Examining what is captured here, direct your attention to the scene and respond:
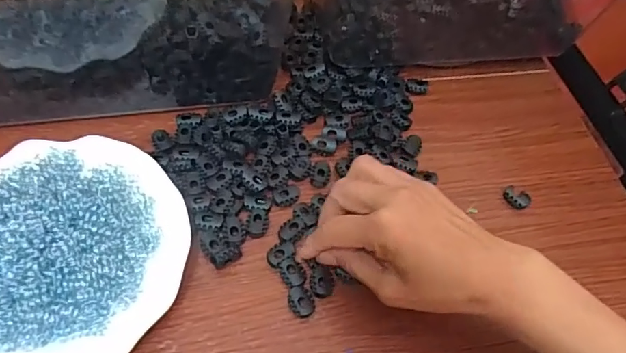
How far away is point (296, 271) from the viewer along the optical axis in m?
0.36

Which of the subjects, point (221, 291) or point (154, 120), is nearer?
point (221, 291)

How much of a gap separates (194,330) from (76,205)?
121mm

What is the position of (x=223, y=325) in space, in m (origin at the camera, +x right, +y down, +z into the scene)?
(-0.064, 0.106, 0.342)

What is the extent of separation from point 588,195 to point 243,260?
12.17 inches

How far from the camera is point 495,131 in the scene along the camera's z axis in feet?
1.50

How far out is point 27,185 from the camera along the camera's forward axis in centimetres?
33.5

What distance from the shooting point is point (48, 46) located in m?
0.42

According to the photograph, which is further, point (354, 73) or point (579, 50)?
point (579, 50)

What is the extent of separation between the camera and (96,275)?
1.053ft

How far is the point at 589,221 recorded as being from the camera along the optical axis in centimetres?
41.2

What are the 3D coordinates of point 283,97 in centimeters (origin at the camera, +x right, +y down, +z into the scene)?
(-2.6, -7.1, 43.2)

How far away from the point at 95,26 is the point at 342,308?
33.2 centimetres

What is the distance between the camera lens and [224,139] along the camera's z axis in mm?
404

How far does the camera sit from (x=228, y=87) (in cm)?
42.9

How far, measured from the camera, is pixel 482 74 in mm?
501

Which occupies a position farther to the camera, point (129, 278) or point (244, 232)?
point (244, 232)

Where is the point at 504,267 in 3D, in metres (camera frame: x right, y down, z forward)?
(0.115, 0.054, 0.287)

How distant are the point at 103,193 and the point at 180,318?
0.11 m

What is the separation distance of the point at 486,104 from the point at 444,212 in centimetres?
21.4

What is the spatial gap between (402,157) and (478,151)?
7.9 cm

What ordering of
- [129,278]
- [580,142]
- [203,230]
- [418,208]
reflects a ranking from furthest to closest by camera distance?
[580,142]
[203,230]
[129,278]
[418,208]

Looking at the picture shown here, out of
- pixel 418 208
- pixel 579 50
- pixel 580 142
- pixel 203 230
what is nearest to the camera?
pixel 418 208
